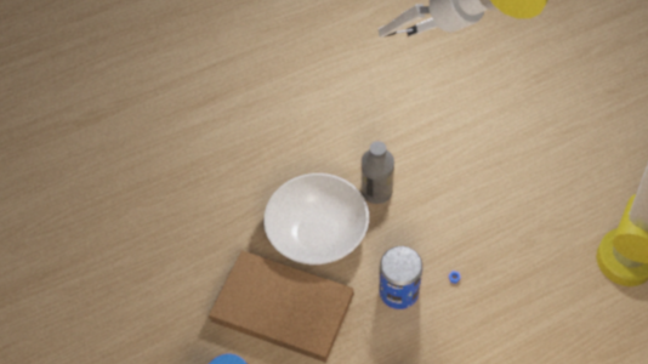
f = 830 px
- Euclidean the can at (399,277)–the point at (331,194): 0.3 m
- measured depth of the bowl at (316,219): 1.6 m
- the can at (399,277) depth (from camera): 1.4 m
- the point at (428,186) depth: 1.6 m
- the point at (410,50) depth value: 1.8 m
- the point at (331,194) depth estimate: 1.6 m
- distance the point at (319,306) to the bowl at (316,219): 0.2 m
